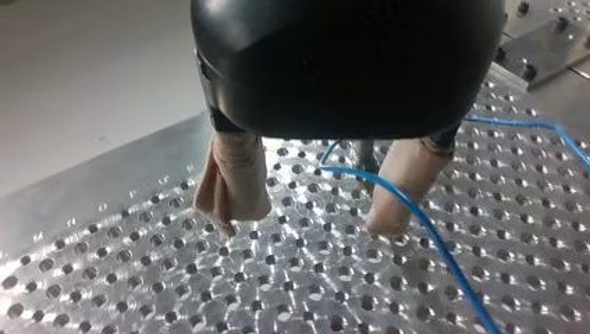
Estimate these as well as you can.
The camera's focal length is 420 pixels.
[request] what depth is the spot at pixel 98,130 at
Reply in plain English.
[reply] Depth: 322 mm.
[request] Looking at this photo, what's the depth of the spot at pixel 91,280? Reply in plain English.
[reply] 239 mm, roughly.
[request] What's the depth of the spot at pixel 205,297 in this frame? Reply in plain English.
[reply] The depth is 229 mm.
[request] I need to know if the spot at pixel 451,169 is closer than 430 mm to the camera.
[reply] Yes.
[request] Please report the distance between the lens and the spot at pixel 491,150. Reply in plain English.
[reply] 291 mm or so.
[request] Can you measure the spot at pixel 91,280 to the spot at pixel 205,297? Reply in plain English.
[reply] Close to 67 mm.
